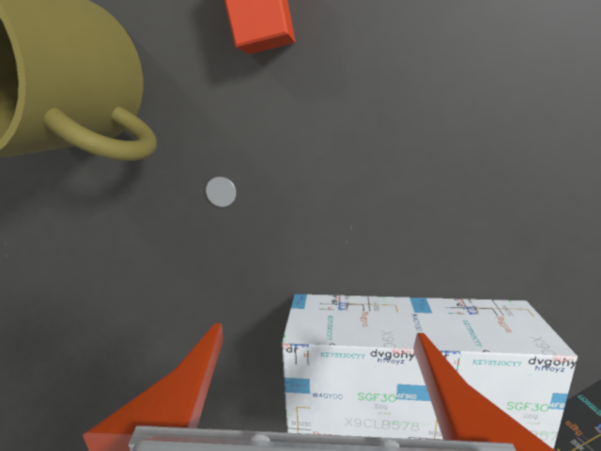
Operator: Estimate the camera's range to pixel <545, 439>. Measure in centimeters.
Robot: 21.0
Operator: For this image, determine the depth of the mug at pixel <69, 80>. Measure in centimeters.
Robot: 16.7
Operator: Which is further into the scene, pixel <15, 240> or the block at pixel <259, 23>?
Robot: pixel <15, 240>
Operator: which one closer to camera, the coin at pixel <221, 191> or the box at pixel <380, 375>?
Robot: box
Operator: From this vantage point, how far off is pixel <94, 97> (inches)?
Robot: 7.4
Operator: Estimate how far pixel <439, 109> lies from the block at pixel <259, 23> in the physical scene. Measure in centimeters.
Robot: 11.3
